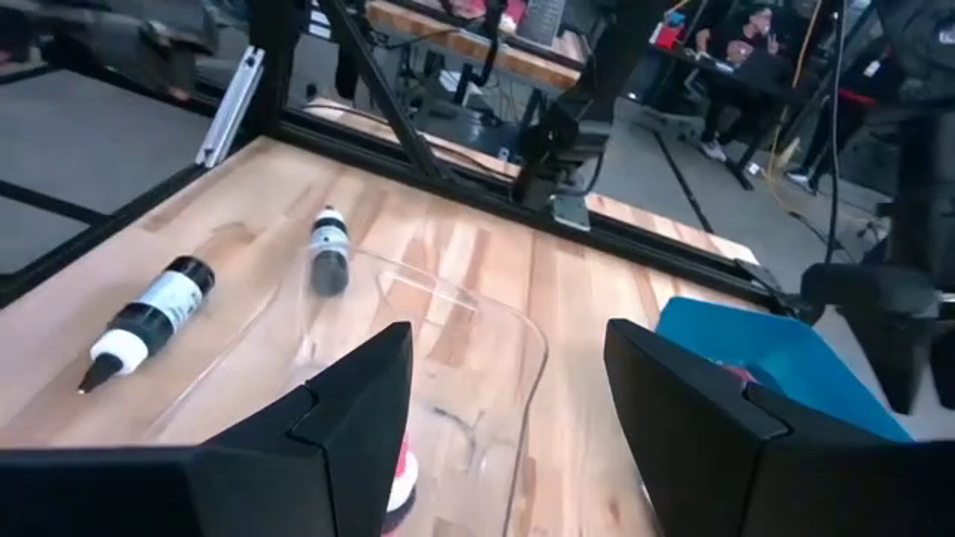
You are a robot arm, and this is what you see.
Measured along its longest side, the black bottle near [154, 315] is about 4.6 inches.
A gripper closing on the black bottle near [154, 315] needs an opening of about 1.4 inches.
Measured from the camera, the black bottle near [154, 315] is 12.6 inches away.
